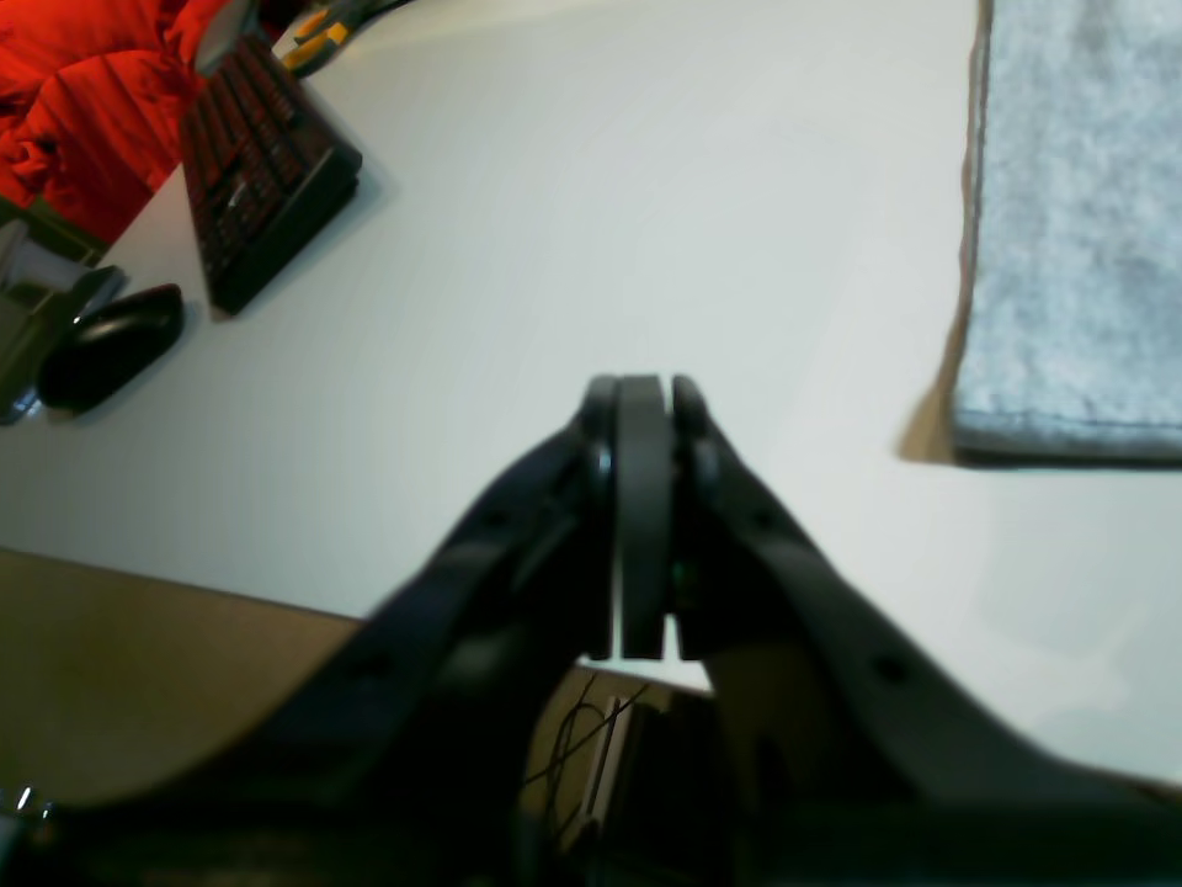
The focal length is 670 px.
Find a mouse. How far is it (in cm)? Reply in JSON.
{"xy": [110, 345], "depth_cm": 40.8}
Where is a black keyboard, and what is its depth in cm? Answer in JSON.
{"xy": [261, 174], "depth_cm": 41.5}
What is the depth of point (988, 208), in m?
0.189
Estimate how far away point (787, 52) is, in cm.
27.2
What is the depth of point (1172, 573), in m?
0.128
